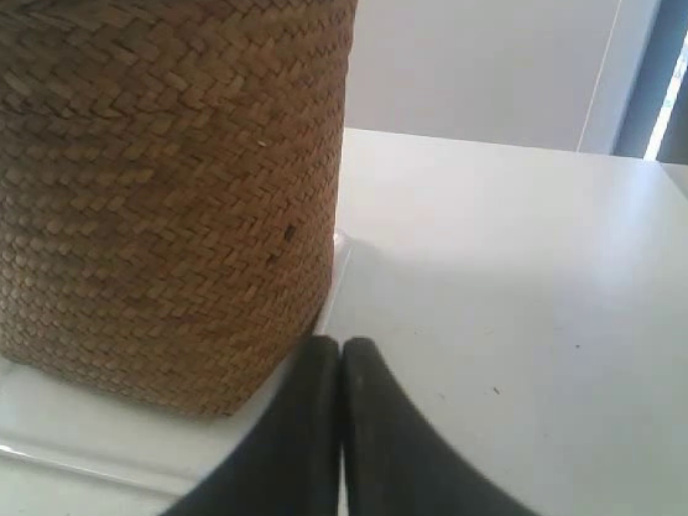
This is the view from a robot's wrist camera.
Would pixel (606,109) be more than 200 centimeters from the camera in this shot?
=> no
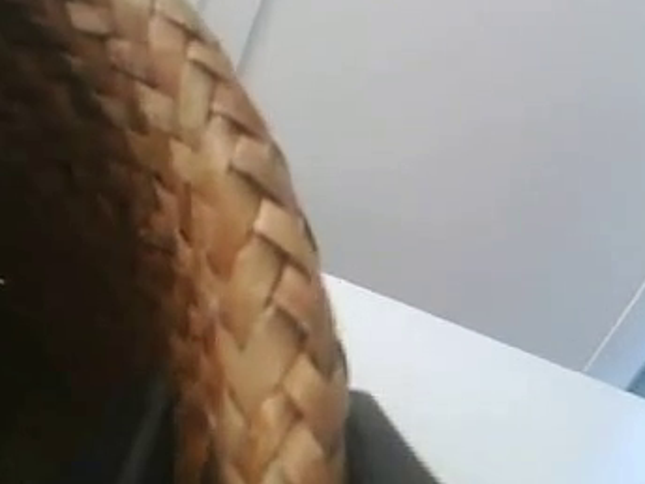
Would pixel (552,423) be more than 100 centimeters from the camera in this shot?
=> no
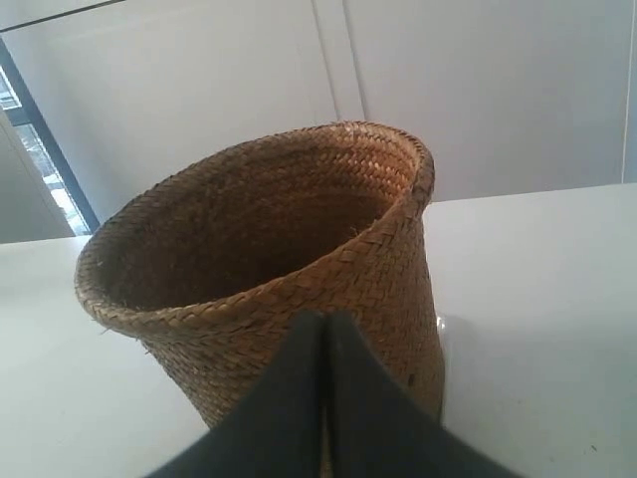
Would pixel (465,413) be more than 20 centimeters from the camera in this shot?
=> yes
